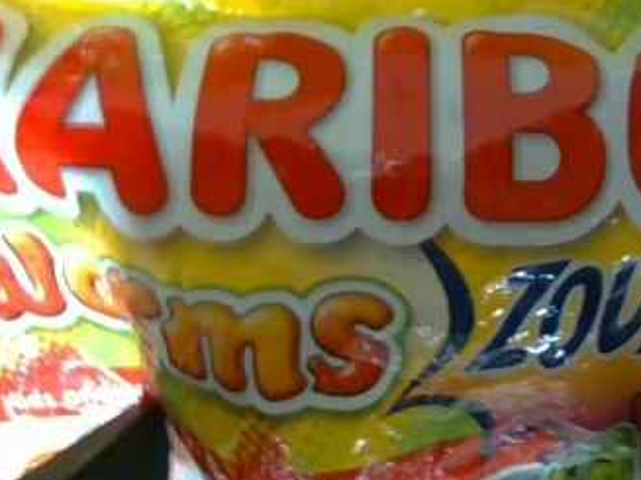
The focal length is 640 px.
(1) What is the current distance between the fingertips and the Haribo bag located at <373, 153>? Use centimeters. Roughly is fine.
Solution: Approximately 5 cm
